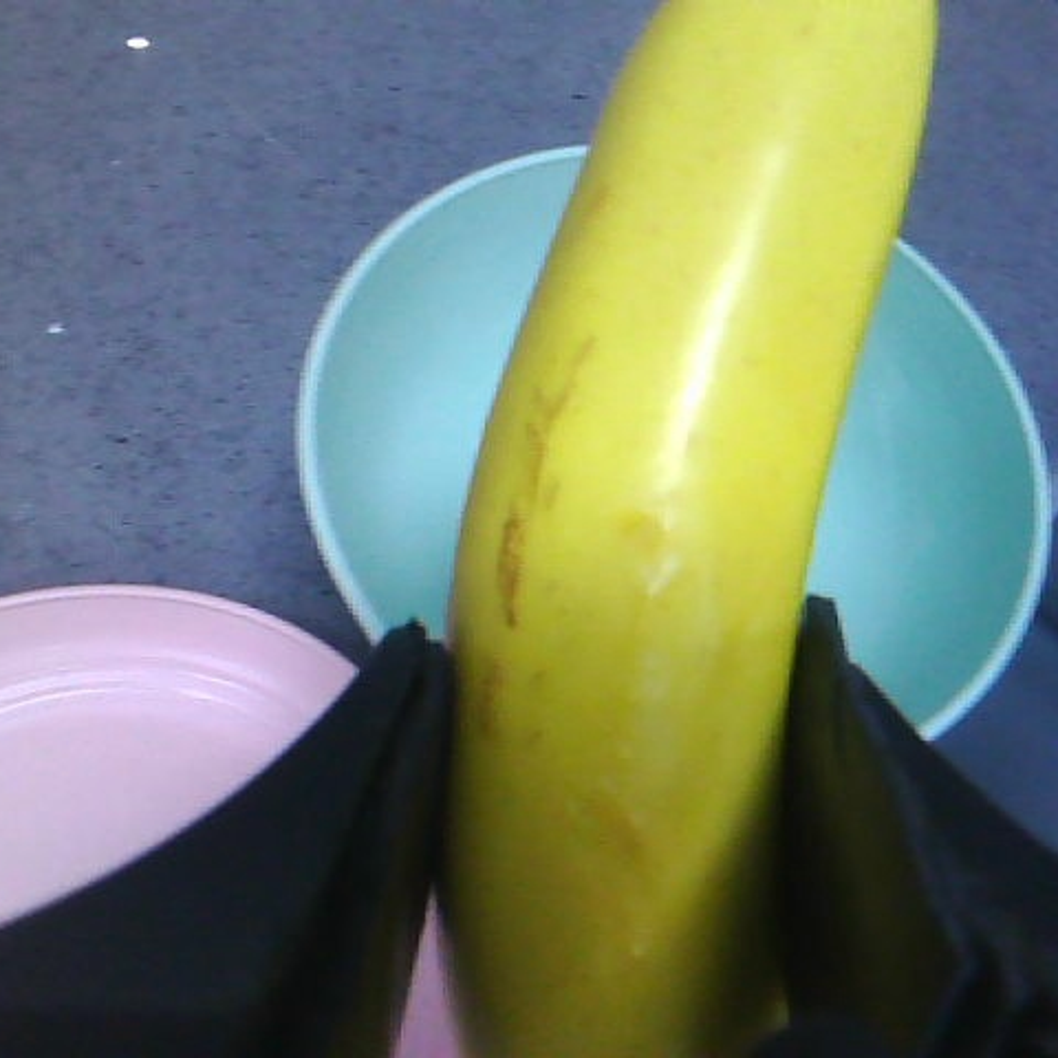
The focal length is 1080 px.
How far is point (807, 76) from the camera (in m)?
0.114
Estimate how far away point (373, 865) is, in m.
0.087
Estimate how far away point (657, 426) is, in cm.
10.6
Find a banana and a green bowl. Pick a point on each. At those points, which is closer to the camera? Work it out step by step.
Banana: at (671, 402), depth ≈ 10.7 cm
Green bowl: at (935, 516), depth ≈ 31.9 cm
Comparison: 10.7 < 31.9
Closer: banana
